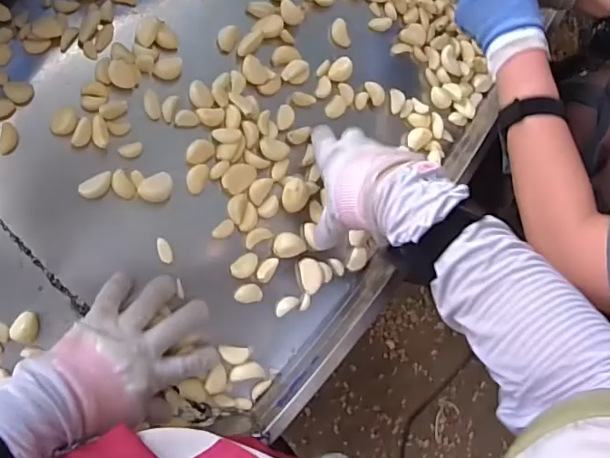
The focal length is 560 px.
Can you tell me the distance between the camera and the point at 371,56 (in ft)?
1.974

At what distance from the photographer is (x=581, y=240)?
41.8 cm

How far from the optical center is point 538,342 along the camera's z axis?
337 millimetres

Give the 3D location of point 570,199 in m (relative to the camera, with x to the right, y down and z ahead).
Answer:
(0.218, -0.016, 0.418)

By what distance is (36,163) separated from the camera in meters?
0.454

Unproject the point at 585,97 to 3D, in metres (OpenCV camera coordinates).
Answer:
(0.304, -0.128, 0.529)

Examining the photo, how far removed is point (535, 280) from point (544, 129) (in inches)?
6.20

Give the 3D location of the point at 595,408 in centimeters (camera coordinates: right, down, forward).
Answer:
(17.7, 11.6, 29.5)

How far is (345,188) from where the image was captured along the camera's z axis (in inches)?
17.19

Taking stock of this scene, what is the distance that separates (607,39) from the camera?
583 mm

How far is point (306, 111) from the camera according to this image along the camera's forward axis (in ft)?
1.814

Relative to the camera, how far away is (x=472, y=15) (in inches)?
20.20

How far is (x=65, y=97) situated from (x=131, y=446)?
1.038ft

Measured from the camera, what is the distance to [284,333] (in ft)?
1.746
